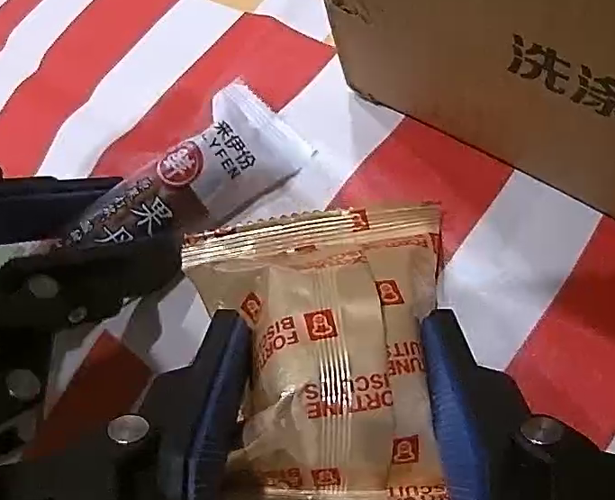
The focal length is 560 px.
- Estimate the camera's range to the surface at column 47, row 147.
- The estimated depth of the surface at column 47, row 147 from the camera is 18.9 centimeters.
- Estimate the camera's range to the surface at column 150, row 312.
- The estimated depth of the surface at column 150, row 312 from the camera is 15.7 centimeters.
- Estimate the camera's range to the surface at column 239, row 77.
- The estimated depth of the surface at column 239, row 77 from the camera is 18.0 centimeters.
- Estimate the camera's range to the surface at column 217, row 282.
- The estimated depth of the surface at column 217, row 282 from the camera is 13.2 centimeters.
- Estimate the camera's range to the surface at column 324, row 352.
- The estimated depth of the surface at column 324, row 352 from the camera is 10.5 centimeters.
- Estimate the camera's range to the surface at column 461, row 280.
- The estimated depth of the surface at column 461, row 280 from the camera is 14.3 centimeters.
